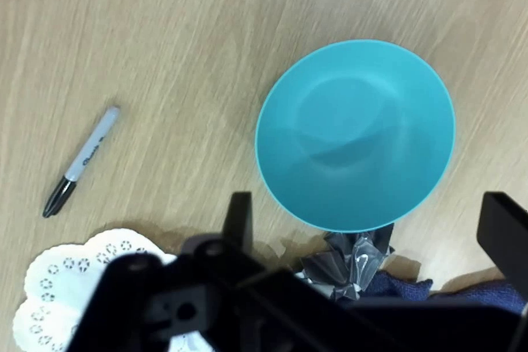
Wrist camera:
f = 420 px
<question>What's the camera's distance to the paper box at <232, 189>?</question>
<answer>Can't see any paper box</answer>
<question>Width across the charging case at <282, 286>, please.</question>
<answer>No charging case in this image</answer>
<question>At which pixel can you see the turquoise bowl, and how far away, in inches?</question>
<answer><356, 135>, 17.1 inches</answer>
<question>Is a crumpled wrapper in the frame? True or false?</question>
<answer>True</answer>
